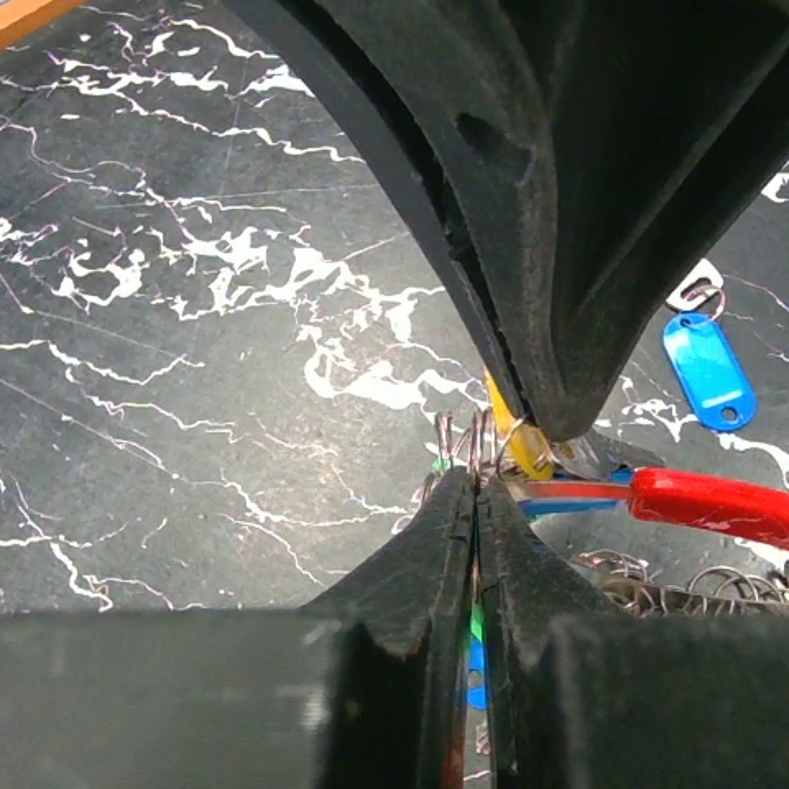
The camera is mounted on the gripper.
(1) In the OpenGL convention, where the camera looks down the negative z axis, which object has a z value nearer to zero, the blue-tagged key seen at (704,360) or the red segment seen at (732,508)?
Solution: the red segment
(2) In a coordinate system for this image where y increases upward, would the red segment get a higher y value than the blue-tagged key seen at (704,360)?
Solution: no
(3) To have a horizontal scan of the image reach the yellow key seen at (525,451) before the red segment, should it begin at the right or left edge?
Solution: left
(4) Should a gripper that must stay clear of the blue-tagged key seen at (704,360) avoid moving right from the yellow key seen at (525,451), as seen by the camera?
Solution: yes
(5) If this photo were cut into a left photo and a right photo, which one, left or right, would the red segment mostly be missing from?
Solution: left
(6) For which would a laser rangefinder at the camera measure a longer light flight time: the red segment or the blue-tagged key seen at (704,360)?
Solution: the blue-tagged key
